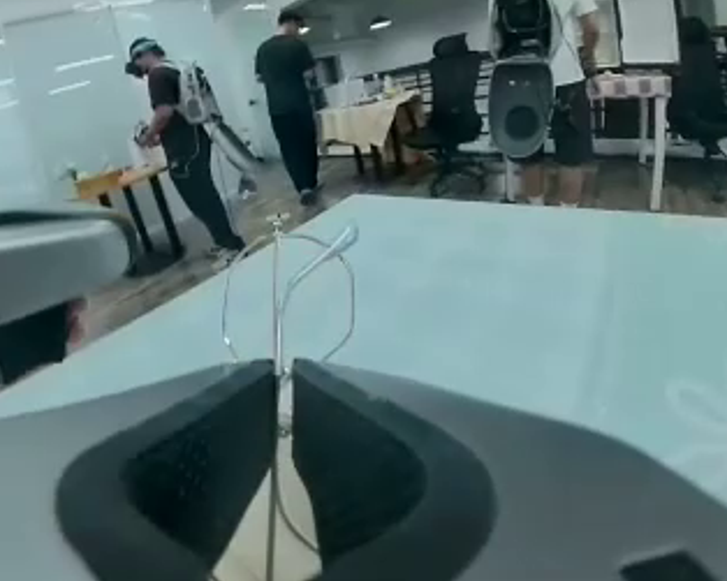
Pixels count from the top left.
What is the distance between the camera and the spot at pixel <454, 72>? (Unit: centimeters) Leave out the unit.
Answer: 234.5
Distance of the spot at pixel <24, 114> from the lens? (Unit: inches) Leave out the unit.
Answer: 71.7
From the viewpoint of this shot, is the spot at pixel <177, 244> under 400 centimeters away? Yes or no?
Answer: yes
